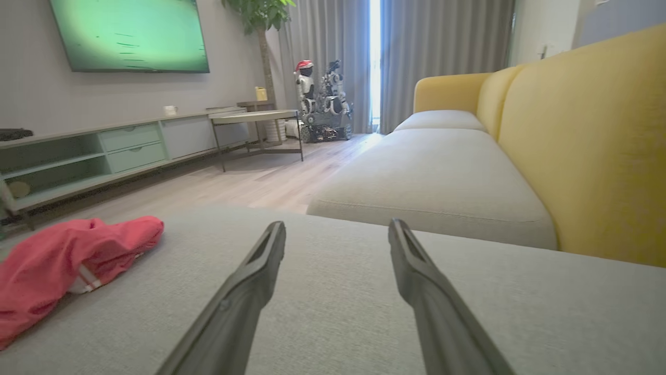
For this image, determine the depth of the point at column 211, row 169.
7.8 feet.
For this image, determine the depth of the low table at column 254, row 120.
6.9 feet.
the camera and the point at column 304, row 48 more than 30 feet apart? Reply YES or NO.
NO.
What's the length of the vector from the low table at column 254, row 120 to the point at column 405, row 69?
7.4 feet.
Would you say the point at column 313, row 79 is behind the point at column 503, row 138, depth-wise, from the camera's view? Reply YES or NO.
YES.
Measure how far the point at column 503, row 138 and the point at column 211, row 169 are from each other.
7.5 feet.
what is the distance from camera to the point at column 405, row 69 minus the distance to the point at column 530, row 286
9.9 feet.
